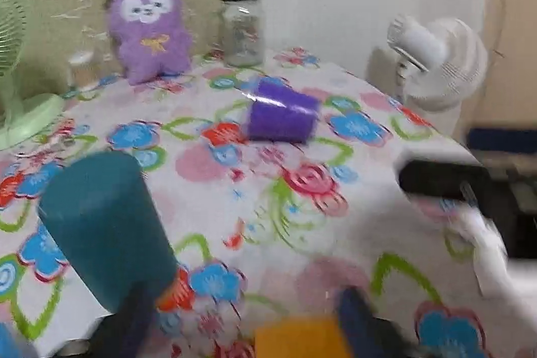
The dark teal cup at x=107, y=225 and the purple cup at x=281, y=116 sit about 9 inches from each other.
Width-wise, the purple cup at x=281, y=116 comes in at 3 inches.
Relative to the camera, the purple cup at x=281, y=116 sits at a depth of 12 inches.
